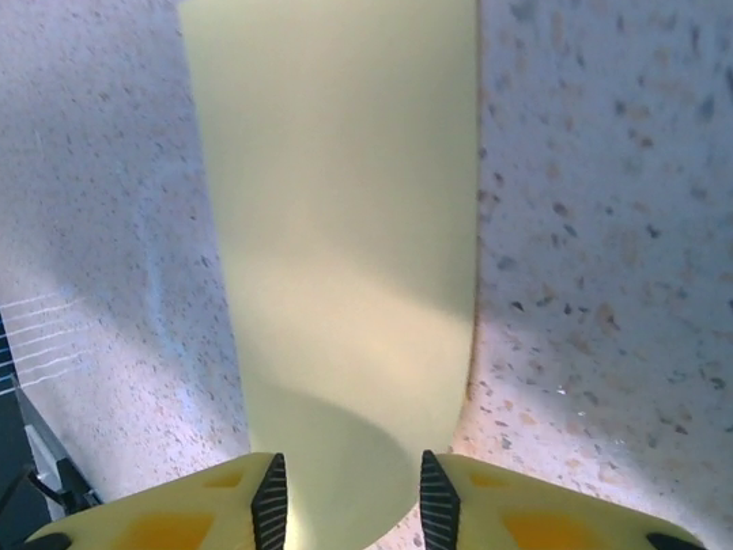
Estimate the camera's range to the spot at pixel (x=176, y=436). Use centimetres. Digits only.
Answer: 26.1
Estimate the camera's range to the spot at pixel (x=396, y=194). Use centimetres. Digits only.
Answer: 11.7
Estimate the camera's range to the spot at pixel (x=577, y=148). Use centimetres. Digits only.
Answer: 8.6
Estimate the camera's range to the spot at pixel (x=116, y=359). Use centimetres. Digits only.
Answer: 30.2
Estimate the camera's range to the spot at pixel (x=434, y=283). Use centimetres. Digits only.
Answer: 11.5
Estimate the camera's range to the spot at pixel (x=207, y=503). Use centimetres. Digits only.
Answer: 6.9
